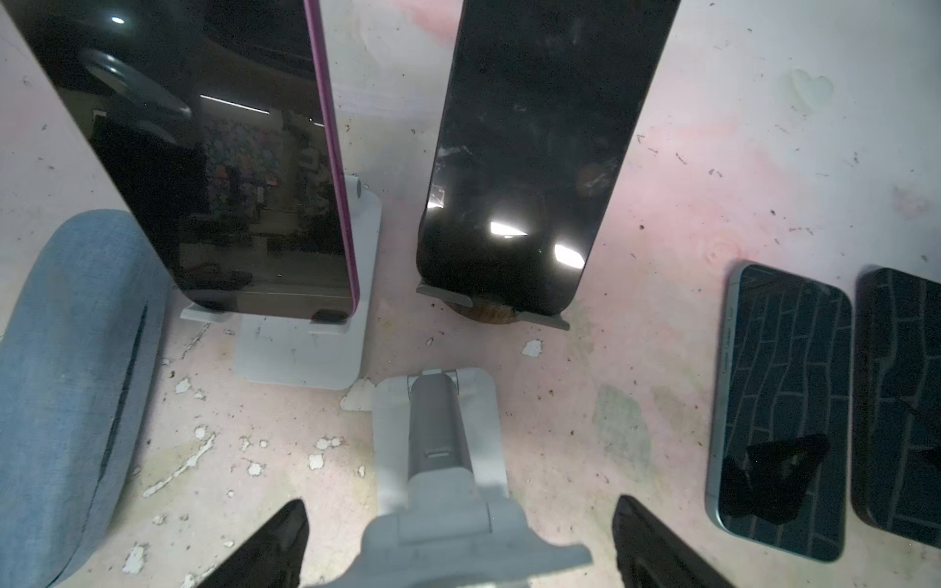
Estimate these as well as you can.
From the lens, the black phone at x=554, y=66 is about 11.6 cm away.
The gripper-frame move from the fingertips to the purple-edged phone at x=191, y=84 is 6.6 cm to the left, 10.0 cm up and 3.9 cm forward.
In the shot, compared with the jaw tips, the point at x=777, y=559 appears lower.
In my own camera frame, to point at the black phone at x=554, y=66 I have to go up.
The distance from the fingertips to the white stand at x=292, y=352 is 12.6 cm.
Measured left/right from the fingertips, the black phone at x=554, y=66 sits 3.6 cm to the right.
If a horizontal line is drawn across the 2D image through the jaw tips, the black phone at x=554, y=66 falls above it.
